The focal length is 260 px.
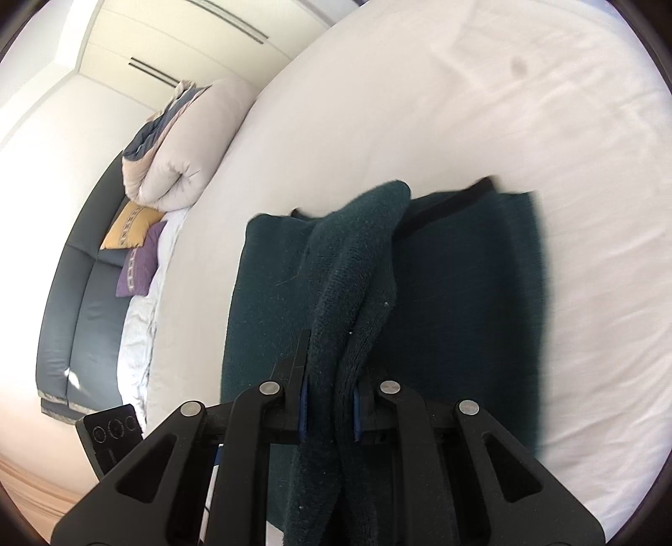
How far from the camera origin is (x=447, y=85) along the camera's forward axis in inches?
7.03

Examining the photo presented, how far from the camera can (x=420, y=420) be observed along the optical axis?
2.51 inches

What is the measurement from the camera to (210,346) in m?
0.368

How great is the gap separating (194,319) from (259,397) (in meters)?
0.457

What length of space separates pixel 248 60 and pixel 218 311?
83.25 inches

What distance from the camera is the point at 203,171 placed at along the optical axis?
2.817 ft

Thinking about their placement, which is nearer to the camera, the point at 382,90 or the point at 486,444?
the point at 486,444

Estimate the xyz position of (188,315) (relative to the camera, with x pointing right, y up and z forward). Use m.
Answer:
(-0.300, -0.087, 0.500)

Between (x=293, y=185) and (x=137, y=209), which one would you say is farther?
(x=137, y=209)

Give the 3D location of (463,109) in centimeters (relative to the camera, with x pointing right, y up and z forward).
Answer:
(11.1, 13.6, 16.0)

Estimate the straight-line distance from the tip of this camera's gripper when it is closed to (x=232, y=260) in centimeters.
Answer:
31.7

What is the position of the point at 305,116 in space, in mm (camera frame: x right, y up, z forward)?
(-40, 286, 405)

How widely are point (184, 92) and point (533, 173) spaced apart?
138.3 cm

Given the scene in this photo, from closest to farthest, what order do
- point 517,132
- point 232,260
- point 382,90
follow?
point 517,132 → point 382,90 → point 232,260

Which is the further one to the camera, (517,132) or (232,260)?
(232,260)

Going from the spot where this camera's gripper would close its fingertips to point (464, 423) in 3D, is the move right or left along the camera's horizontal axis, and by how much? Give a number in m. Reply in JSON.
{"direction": "right", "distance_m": 0.040}

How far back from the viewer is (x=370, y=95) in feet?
0.888

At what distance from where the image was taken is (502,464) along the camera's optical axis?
0.148 feet

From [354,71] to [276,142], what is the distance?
20.8 centimetres

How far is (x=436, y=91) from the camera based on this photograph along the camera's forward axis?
0.616 feet

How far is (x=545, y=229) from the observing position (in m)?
0.101

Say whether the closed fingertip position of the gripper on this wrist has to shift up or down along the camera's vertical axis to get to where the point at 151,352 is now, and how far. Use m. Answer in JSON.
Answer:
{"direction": "down", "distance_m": 0.280}

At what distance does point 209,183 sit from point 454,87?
94.9 centimetres

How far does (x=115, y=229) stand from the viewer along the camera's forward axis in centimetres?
106.8

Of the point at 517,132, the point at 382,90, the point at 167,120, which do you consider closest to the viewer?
the point at 517,132

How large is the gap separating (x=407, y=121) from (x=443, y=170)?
0.082 m

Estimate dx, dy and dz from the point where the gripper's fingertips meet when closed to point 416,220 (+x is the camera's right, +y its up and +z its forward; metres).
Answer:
(0.059, 0.074, 0.039)
